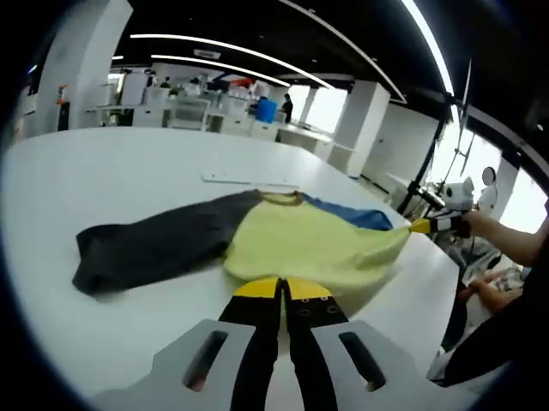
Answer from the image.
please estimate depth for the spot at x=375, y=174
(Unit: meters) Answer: 4.582 meters.
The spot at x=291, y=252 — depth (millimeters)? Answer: 291 millimeters.
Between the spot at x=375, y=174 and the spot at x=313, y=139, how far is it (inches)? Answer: 102.0 inches.
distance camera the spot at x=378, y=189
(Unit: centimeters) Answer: 428.0 centimeters.
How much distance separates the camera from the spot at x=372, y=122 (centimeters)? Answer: 368.9 centimeters.
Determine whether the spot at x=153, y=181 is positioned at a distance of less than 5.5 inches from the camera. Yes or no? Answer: No.
